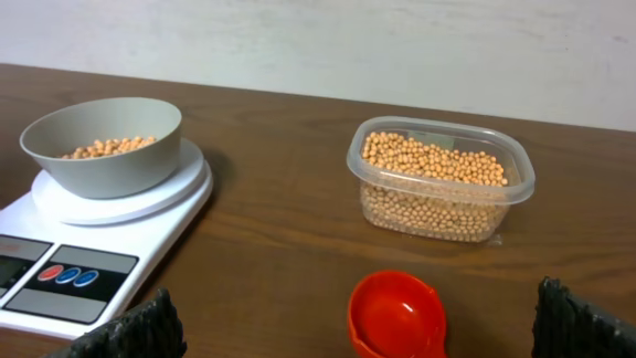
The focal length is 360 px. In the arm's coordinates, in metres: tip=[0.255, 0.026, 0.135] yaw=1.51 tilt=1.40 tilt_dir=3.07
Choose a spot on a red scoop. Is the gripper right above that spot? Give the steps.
Red scoop: pixel (395, 309)
Going straight down, the gripper lands: below the image
Offset right in the image ≈ 0.039 m
Offset up in the image ≈ 0.112 m
Image right, in the arm's axes = (cos(yaw), sin(yaw)) = (cos(1.51), sin(1.51)) = (0.061, 0.998)
Image up, in the arm's axes = (-sin(yaw), cos(yaw)) = (-0.998, 0.061)
Move = offset right × image right + offset up × image up = 0.039 × (0.061, 0.998) + 0.112 × (-0.998, 0.061) = (-0.109, 0.046) m
Target = tip + move = (0.255, 0.026) + (-0.109, 0.046) = (0.146, 0.072) m
Length of the move = √((-0.109)² + 0.046²) = 0.118 m
Lined up (within 0.02 m)? 0.118 ≥ 0.02, so no
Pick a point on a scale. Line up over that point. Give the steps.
Scale: pixel (84, 246)
Going straight down, the gripper lands: below the image
Offset right in the image ≈ -0.202 m
Offset up in the image ≈ 0.147 m
Image right, in the arm's axes = (cos(yaw), sin(yaw)) = (cos(1.51), sin(1.51)) = (0.061, 0.998)
Image up, in the arm's axes = (-sin(yaw), cos(yaw)) = (-0.998, 0.061)
Move = offset right × image right + offset up × image up = -0.202 × (0.061, 0.998) + 0.147 × (-0.998, 0.061) = (-0.159, -0.193) m
Target = tip + move = (0.255, 0.026) + (-0.159, -0.193) = (0.096, -0.167) m
Length of the move = √((-0.159)² + (-0.193)²) = 0.250 m
Already lined up (within 0.02 m)? 0.250 ≥ 0.02, so no
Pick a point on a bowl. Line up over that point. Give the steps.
Bowl: pixel (106, 177)
Going straight down, the gripper lands: below the image
Offset right in the image ≈ -0.188 m
Offset up in the image ≈ 0.178 m
Image right, in the arm's axes = (cos(yaw), sin(yaw)) = (cos(1.51), sin(1.51)) = (0.061, 0.998)
Image up, in the arm's axes = (-sin(yaw), cos(yaw)) = (-0.998, 0.061)
Move = offset right × image right + offset up × image up = -0.188 × (0.061, 0.998) + 0.178 × (-0.998, 0.061) = (-0.189, -0.177) m
Target = tip + move = (0.255, 0.026) + (-0.189, -0.177) = (0.066, -0.151) m
Length of the move = √((-0.189)² + (-0.177)²) = 0.259 m
Already lined up (within 0.02 m)? 0.259 ≥ 0.02, so no
